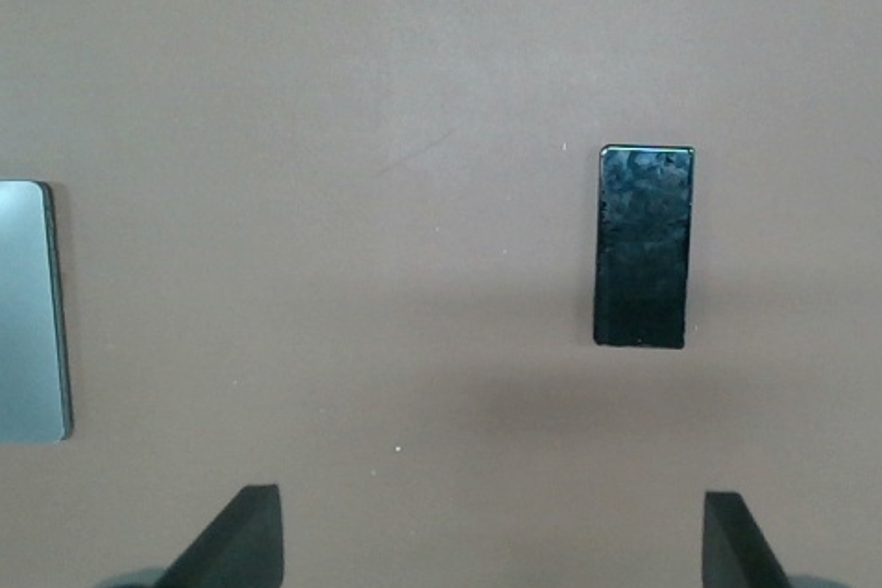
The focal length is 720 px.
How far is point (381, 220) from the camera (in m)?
0.56
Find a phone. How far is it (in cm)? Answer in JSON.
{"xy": [646, 180], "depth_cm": 55.2}
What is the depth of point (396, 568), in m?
0.59
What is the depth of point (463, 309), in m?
0.57
